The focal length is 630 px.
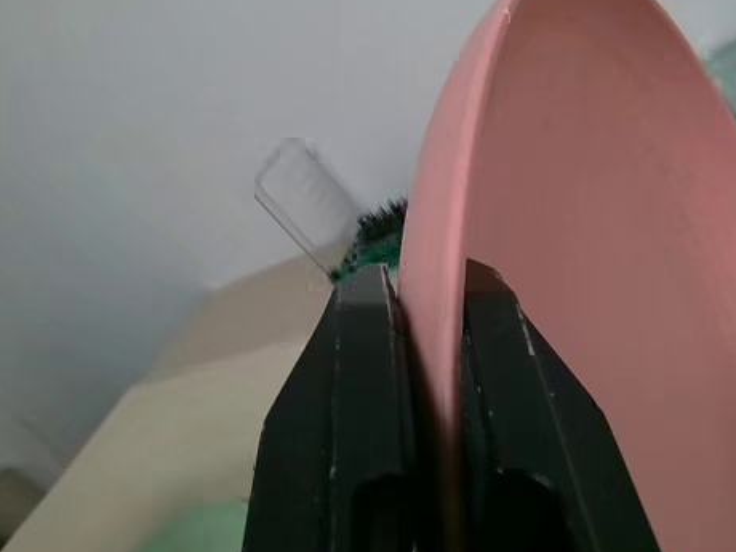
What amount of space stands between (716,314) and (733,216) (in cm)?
3.2

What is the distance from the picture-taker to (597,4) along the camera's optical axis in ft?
0.47

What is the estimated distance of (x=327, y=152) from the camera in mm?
757

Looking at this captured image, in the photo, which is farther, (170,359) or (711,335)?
(170,359)

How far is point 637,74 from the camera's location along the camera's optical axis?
6.60 inches

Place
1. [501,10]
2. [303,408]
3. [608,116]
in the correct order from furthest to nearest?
[608,116] → [501,10] → [303,408]

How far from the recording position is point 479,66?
8.5 centimetres

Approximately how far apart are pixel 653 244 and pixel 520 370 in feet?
0.44

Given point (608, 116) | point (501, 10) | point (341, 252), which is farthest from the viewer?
point (341, 252)

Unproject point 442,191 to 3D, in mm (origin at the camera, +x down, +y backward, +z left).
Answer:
(-11, -79, -9)

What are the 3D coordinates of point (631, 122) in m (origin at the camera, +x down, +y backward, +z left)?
(-0.042, -0.173, -0.072)

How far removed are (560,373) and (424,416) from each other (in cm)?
1.5

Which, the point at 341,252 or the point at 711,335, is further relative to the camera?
the point at 341,252

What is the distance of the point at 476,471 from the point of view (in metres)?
0.06

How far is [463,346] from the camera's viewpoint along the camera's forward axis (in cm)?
7.1

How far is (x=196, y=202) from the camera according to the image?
0.88 m

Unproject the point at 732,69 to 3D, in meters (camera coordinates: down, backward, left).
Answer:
(-0.162, -0.490, -0.284)

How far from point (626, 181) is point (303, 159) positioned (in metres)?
0.61

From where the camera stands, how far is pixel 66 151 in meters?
0.90

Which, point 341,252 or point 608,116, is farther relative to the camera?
point 341,252

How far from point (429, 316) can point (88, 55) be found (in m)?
0.85

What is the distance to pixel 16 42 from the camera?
0.81 meters

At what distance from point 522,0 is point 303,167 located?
669 mm
